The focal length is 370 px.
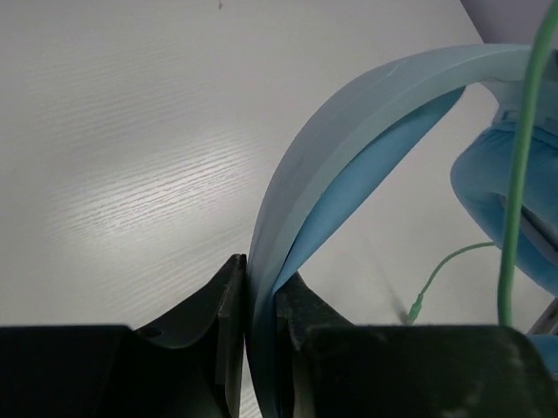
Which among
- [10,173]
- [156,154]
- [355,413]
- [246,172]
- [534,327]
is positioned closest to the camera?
[355,413]

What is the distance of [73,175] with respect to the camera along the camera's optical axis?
11.25 inches

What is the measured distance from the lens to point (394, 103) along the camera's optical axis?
9.9 centimetres

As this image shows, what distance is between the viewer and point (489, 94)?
1.950 ft

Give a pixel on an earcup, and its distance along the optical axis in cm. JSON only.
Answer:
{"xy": [551, 189], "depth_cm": 13.9}

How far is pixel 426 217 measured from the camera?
44.9cm

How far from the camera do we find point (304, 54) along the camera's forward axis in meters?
0.436

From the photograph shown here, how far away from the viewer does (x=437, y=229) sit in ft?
1.480

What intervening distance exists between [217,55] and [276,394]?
1.132ft

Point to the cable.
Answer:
[519, 178]

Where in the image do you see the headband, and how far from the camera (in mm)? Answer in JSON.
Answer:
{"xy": [349, 130], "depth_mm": 102}

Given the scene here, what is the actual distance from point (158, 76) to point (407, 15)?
1.316 ft

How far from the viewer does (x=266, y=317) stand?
11.0cm

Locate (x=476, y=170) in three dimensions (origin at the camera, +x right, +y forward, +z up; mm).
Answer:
(83, 158, 16)

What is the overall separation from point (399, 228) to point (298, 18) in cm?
27.4

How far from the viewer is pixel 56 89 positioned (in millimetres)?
298

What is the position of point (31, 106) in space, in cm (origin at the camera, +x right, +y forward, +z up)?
(-19.1, 28.7, 8.0)

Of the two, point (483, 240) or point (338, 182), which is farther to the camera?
point (483, 240)

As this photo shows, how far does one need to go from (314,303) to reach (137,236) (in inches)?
9.19

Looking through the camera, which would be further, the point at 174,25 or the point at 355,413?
the point at 174,25
